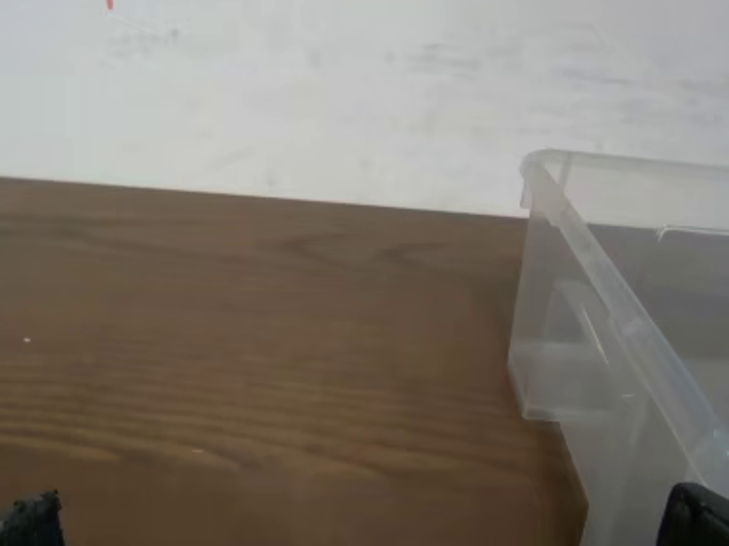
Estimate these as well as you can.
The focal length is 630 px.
- From where the camera sits, does point [60, 303] lie nearer than point [206, 16]? Yes or no?
- Yes
- From where the camera sits, does point [515, 384] lie nearer than point [624, 104]? Yes or no?
- Yes
- From where the camera sits, does point [77, 110] lie nearer than point [407, 403]? Yes or no?
- No
- Taking 20 centimetres as the threshold, is point [198, 393] beyond it from the camera? Yes or no?
- Yes
